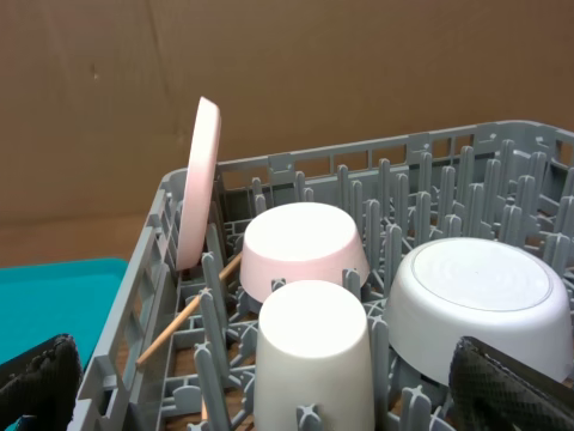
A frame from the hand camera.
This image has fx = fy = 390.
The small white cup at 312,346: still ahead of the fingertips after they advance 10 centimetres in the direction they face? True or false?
False
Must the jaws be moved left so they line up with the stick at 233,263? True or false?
True
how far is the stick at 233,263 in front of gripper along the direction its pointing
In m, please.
0.253 metres.
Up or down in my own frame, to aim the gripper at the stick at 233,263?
In the gripper's frame, pointing straight at the stick at 233,263 requires the gripper to move down.
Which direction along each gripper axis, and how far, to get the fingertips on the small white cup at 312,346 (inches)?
Go 0.9 inches to the right, 2.6 inches down and 2.8 inches forward.
